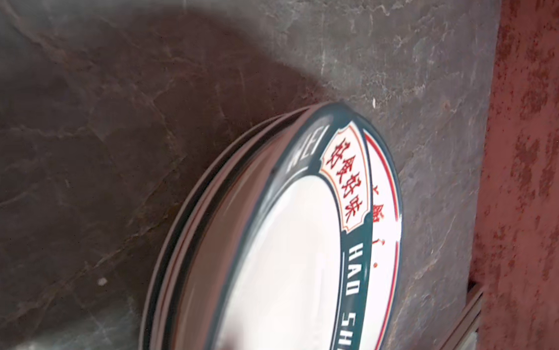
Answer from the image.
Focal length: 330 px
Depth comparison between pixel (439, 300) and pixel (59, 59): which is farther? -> pixel (439, 300)
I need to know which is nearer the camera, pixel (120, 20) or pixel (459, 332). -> pixel (120, 20)
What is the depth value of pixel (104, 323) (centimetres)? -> 11.2
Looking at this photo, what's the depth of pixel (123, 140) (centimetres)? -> 11.5
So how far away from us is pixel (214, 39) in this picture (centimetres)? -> 14.3
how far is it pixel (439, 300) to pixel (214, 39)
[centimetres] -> 38.7
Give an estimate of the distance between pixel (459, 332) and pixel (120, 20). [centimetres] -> 54.8
